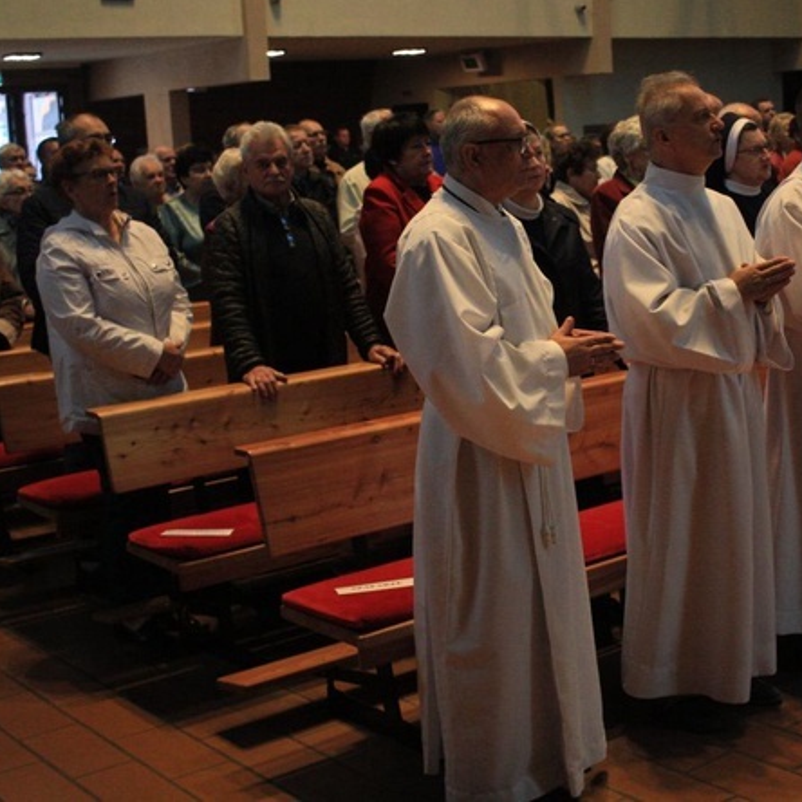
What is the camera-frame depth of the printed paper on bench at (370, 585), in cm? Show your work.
Opposite edges: (334, 592), (414, 581)
Physical size across the line of sight ~ 22.5 cm
Size in pixels = sqrt((414 - 334)**2 + (592 - 581)**2) = 81 px
Focal length ~ 1500 px
Depth = focal length * physical size / size in pixels = 1500 * 22.5 / 81 = 416.7 cm
